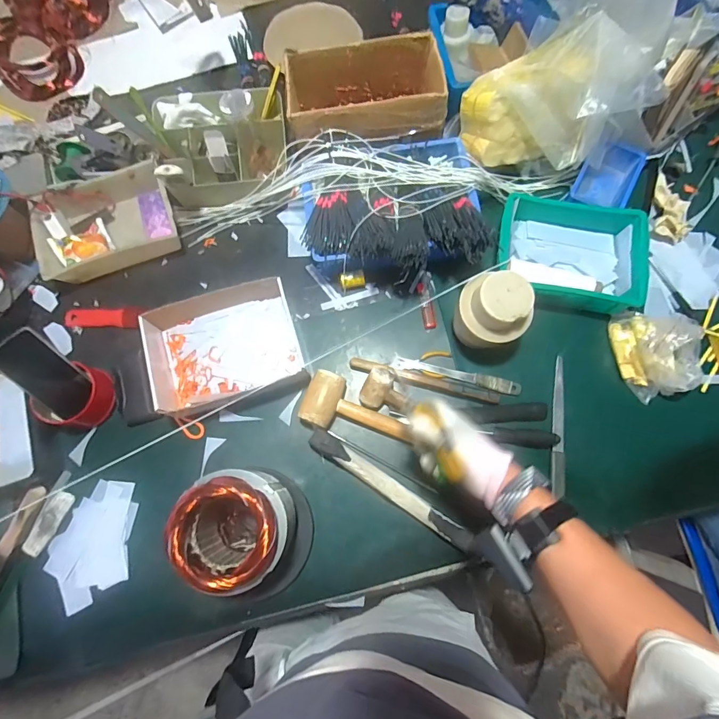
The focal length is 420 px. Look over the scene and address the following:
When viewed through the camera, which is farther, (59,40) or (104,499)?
(59,40)

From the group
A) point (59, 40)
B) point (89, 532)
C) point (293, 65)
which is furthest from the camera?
point (59, 40)

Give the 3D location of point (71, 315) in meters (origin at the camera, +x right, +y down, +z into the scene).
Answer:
(-0.538, -0.082, 0.779)

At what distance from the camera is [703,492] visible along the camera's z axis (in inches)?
28.45

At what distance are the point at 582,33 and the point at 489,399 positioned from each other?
2.005 feet

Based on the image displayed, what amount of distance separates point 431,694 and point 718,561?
0.989 m

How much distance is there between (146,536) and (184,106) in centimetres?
75.9

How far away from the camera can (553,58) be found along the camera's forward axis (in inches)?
26.85

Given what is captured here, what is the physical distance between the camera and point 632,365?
72.6 centimetres

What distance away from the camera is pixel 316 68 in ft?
2.525

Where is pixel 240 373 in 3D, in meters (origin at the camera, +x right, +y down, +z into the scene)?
(-0.206, 0.024, 0.726)

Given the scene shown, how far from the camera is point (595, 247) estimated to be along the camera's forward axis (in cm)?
79.7

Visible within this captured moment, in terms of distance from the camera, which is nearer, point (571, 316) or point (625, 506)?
point (625, 506)

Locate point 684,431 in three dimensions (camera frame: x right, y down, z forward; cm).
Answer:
(55.9, 12.3, 72.0)

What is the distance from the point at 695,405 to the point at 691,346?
0.105 m

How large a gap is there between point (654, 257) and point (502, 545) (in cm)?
66.4

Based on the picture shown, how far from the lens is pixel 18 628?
2.110 feet

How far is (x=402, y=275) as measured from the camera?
2.261 ft

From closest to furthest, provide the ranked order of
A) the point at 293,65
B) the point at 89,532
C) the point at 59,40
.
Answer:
1. the point at 89,532
2. the point at 293,65
3. the point at 59,40

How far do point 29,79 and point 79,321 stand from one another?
1.947 feet

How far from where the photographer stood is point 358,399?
2.381 feet

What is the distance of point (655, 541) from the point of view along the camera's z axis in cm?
131.1
